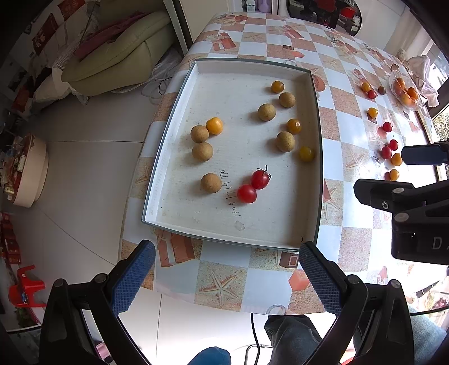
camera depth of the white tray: 26 cm
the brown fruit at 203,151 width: 3 cm
